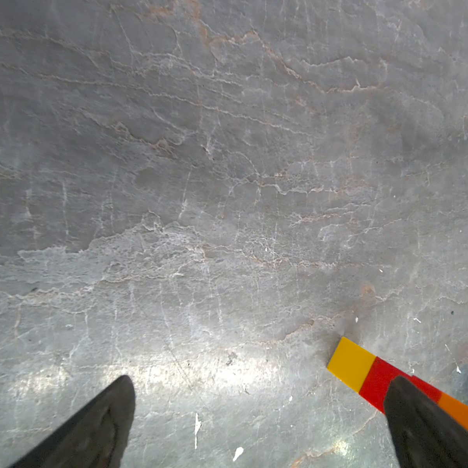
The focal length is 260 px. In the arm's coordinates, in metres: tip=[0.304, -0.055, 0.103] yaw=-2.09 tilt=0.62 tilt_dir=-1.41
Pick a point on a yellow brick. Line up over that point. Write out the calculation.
Yellow brick: at (351, 361)
Where the gripper would land: (195, 304)
Error right in the picture ≈ 0.129 m
Error up in the picture ≈ -0.064 m
Picture right, in the arm's axes = (cos(yaw), sin(yaw)) = (cos(-2.09), sin(-2.09)) = (-0.496, -0.868)
Picture up, in the arm's axes = (-sin(yaw), cos(yaw)) = (0.868, -0.496)
Move = error right × picture right + error up × picture up = 0.129 × (-0.496, -0.868) + (-0.064) × (0.868, -0.496) = (-0.120, -0.080) m
Goal = tip + move = (0.304, -0.055) + (-0.120, -0.080) = (0.184, -0.135) m
Distance to move = √((-0.120)² + (-0.080)²) = 0.144 m
Lined up before the move (within 0.02 m)? 0.144 ≥ 0.02, so no
